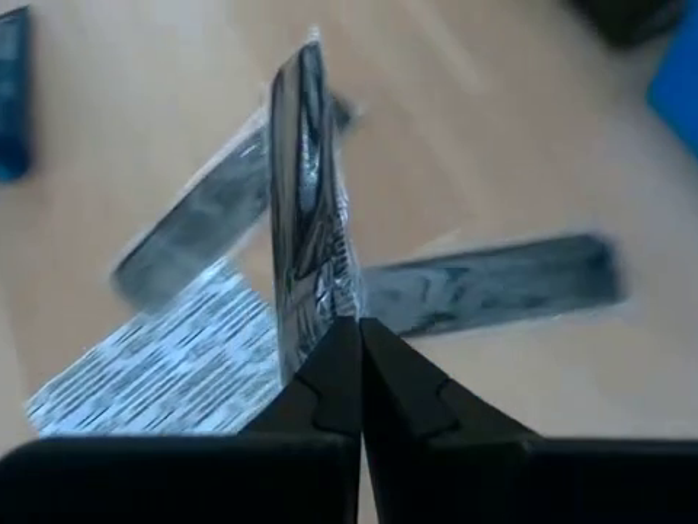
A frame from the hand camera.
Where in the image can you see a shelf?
Not in this picture

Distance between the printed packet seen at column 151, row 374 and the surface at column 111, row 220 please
6.9 cm

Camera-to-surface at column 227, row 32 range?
23.2 cm

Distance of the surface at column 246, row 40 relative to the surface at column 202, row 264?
12.0 cm

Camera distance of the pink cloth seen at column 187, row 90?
Can't see any pink cloth

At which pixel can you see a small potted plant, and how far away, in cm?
No small potted plant visible

